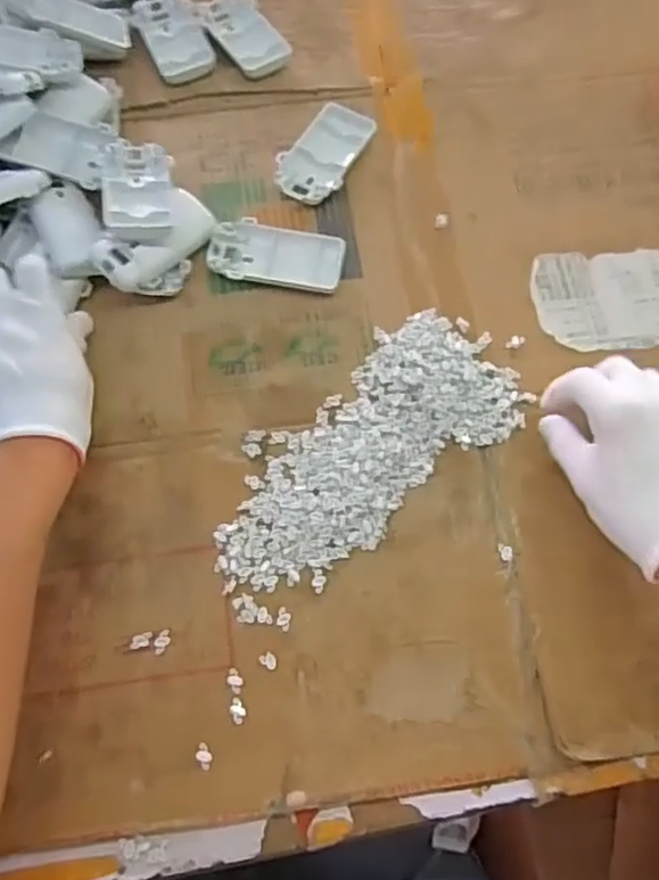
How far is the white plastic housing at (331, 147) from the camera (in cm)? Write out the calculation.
Opposite edges: (350, 108), (292, 200)
Real size ≈ 8.6 cm
Size in the image = sqrt((350 - 292)^2 + (200 - 108)^2) = 109 px
Focal length ≈ 730 px
Distance from the camera = focal length * real size / size in the image = 730 * 8.6 / 109 = 57.6 cm
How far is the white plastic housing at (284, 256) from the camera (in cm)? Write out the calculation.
Opposite edges: (208, 245), (343, 266)
Real size ≈ 10.1 cm
Size in the image = sqrt((343 - 208)^2 + (266 - 245)^2) = 137 px
Distance from the camera = focal length * real size / size in the image = 730 * 10.1 / 137 = 53.8 cm
